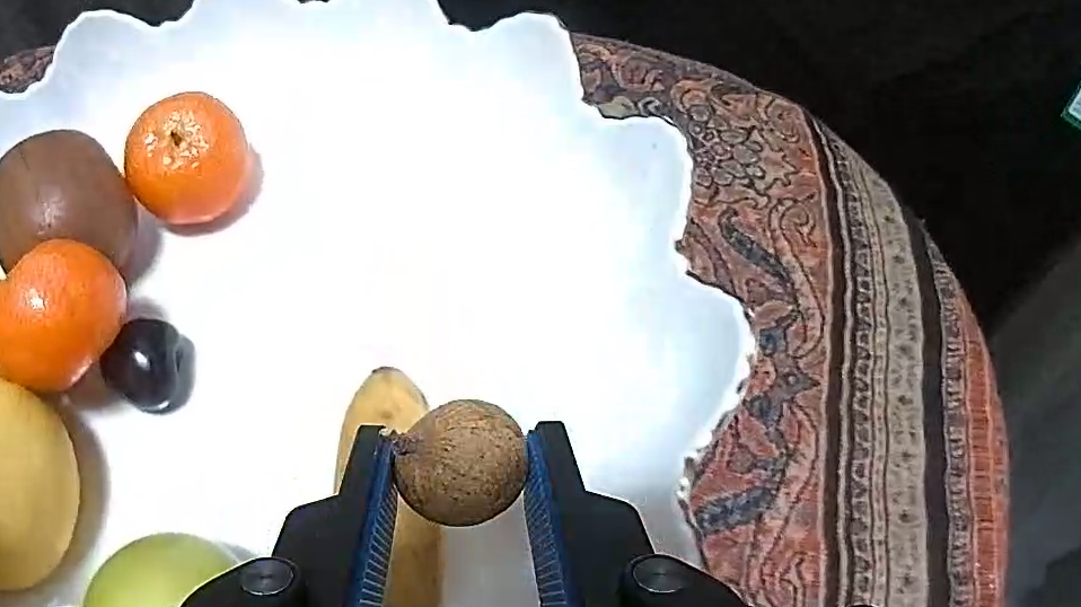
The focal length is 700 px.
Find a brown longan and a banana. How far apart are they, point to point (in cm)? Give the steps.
Brown longan: at (459, 462), depth ≈ 10.8 cm
Banana: at (410, 568), depth ≈ 15.3 cm
Offset in the image plane ≈ 4.2 cm
Depth offset = 15.3 − 10.8 = 4.5 cm
Straight-line distance = √(offset in the image plane² + depth offset²) = √(4.2² + 4.5²) = 6.2 cm
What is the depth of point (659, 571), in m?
0.074
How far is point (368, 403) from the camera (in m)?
0.186
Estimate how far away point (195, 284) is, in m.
0.235
